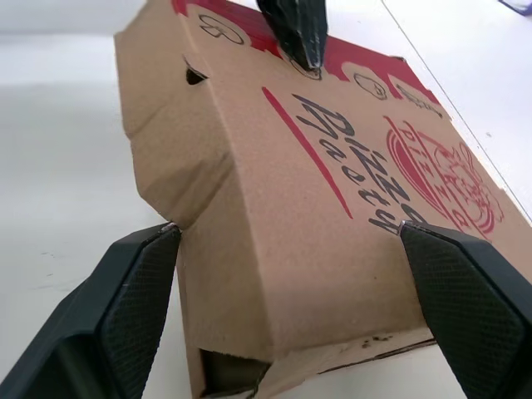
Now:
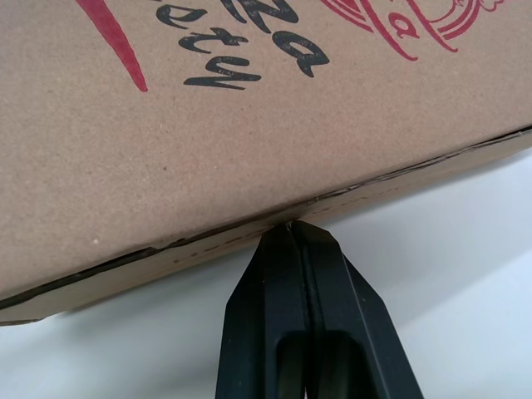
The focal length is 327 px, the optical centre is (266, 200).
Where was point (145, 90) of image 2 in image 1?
moved
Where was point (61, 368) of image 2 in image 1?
out of view
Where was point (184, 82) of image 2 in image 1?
moved
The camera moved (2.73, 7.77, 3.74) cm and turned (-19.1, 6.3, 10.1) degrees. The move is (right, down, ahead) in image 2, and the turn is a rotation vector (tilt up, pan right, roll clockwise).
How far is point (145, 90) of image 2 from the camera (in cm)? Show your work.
Match in image 1: it moved, so can't triangulate
Depth by eye ≈ 6.8 cm
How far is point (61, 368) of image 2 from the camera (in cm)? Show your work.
Match in image 1: out of view, so can't triangulate
Depth by eye ≈ 10.9 cm
